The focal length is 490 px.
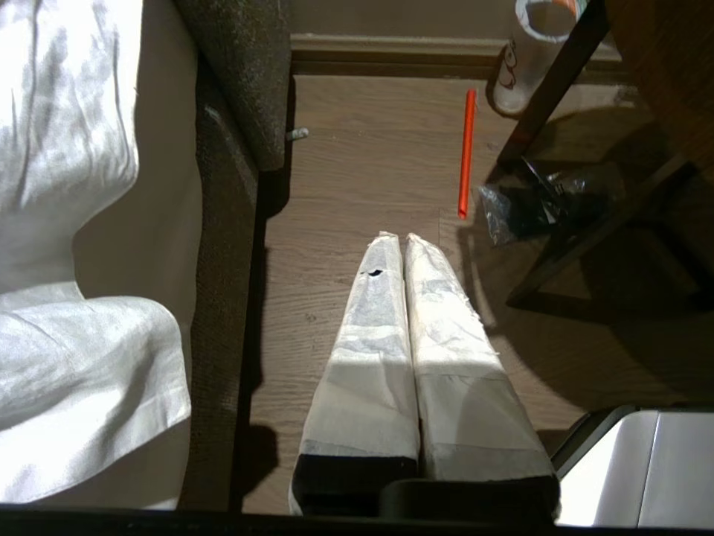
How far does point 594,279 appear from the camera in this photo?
2.393 feet

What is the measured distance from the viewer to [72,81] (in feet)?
0.596

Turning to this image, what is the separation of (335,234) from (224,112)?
1.043 ft

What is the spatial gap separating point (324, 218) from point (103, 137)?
1.923 ft

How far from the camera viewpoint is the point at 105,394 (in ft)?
0.552

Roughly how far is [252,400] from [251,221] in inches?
10.30

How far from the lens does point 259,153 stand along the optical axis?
1.965ft

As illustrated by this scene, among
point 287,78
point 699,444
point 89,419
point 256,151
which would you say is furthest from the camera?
point 287,78

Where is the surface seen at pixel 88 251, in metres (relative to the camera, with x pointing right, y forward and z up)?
(-0.127, 0.223, 0.007)

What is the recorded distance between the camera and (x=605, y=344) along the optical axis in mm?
700

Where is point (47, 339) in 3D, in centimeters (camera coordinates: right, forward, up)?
(-10.1, 15.3, -2.3)

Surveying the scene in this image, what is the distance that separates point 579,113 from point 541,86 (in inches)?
11.10

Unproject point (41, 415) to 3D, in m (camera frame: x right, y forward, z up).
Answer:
(-0.108, 0.160, -0.051)

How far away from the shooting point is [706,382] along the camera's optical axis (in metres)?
0.680

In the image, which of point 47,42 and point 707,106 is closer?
point 47,42

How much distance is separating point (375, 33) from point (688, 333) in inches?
26.18

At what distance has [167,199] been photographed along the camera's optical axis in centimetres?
33.9

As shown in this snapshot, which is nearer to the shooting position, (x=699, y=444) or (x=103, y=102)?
(x=103, y=102)

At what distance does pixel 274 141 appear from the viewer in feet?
1.948

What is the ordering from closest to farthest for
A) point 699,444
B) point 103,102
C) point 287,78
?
point 103,102 → point 699,444 → point 287,78

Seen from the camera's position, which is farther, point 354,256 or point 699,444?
point 354,256

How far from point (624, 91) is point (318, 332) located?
673 millimetres

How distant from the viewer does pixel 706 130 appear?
26.1cm
